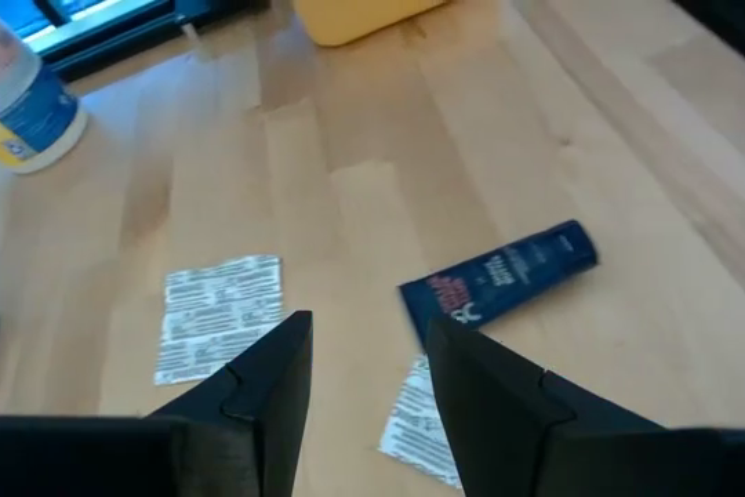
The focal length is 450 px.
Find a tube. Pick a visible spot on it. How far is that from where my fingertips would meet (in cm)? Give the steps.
Where the fingertips would meet: pixel (369, 331), depth ≈ 11.0 cm
Tube: pixel (502, 274), depth ≈ 23.8 cm
Forward = object depth - fingertip depth = 23.8 - 11.0 = 12.8 cm
Right of the fingertips ≈ 8.3 cm
Down from the fingertips ≈ -0.8 cm
Straight-line distance = √(forward² + right² + down²) = √(12.8² + 8.3² + (-0.8)²) = 15.3 cm
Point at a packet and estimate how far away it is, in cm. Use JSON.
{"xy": [220, 316], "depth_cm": 30.5}
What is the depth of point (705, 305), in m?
0.220
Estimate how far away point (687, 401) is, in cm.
20.2
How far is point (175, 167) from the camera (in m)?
0.406
